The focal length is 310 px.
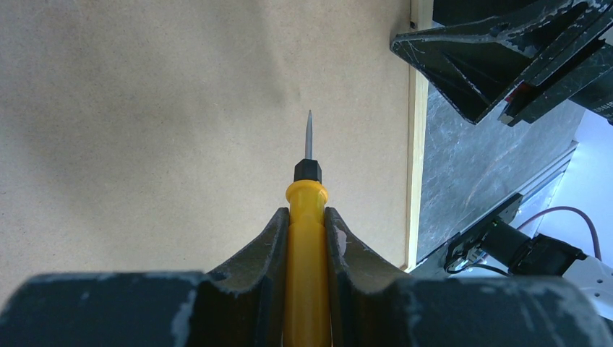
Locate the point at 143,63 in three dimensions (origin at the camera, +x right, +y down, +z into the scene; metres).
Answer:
(-0.079, -0.052, 0.146)

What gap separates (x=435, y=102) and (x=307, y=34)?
0.556 feet

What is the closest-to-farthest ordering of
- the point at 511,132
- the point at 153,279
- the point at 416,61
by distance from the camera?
the point at 153,279, the point at 416,61, the point at 511,132

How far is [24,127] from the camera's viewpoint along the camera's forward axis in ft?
0.44

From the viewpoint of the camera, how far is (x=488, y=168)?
0.45m

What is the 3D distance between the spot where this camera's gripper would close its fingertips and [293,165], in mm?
84

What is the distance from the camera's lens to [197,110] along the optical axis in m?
0.17

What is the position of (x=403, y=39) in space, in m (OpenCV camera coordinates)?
(0.062, -0.091, 0.210)

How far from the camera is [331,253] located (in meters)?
0.09

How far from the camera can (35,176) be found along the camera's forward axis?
144mm

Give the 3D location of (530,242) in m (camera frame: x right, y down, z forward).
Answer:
(0.350, 0.109, 0.495)

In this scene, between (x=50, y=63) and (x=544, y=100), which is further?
(x=544, y=100)

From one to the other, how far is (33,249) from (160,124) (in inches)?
3.55

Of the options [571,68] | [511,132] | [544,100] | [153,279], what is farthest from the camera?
[511,132]

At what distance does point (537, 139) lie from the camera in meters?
0.51

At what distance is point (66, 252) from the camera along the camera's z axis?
16.8 cm

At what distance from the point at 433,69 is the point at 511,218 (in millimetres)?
518

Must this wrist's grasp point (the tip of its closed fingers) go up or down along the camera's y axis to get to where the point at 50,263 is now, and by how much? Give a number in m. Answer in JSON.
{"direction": "down", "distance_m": 0.029}

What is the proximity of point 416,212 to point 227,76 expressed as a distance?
27.4cm

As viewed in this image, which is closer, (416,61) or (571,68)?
(571,68)

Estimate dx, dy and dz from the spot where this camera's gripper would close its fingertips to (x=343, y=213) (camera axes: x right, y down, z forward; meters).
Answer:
(0.032, 0.018, 0.142)

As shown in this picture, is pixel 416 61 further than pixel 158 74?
Yes

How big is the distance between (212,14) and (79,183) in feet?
0.35

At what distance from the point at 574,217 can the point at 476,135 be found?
1.779 feet

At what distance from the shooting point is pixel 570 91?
0.16 m

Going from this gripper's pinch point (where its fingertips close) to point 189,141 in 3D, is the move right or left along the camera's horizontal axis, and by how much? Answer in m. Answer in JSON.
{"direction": "left", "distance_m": 0.067}

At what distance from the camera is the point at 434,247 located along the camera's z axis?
1.563 ft
